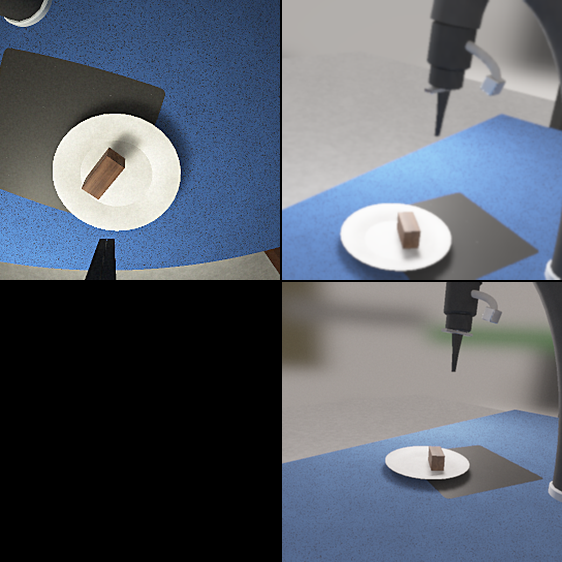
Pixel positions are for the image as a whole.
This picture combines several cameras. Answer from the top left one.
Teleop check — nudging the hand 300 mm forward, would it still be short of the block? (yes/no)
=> no
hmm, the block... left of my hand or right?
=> left
